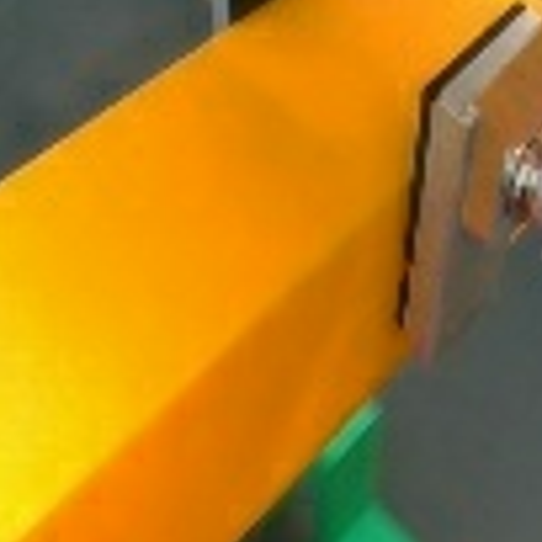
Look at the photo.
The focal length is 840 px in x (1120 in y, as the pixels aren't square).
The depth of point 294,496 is 45.9 cm.
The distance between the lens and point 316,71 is 14.7 cm.
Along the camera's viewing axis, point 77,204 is 12.6 cm out.
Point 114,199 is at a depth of 12.7 cm.
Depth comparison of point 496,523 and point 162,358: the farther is point 496,523.
